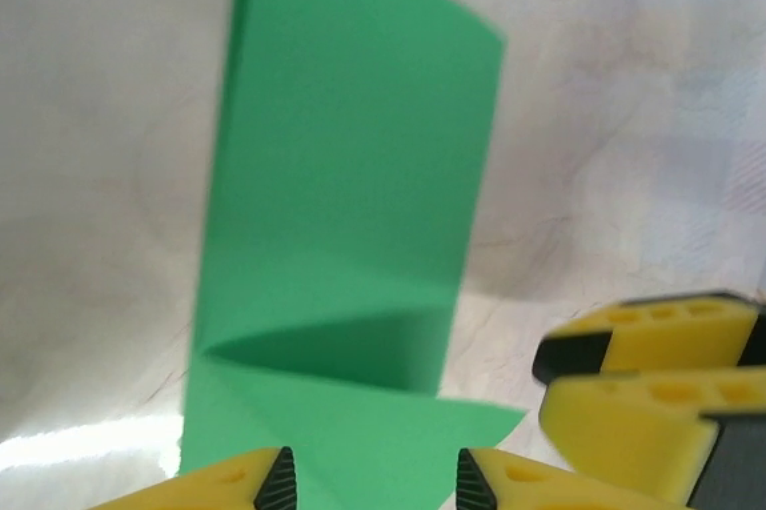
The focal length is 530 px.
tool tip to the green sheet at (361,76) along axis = 7.7 cm
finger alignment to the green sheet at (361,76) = 0.3 cm to the left, then 6.0 cm up
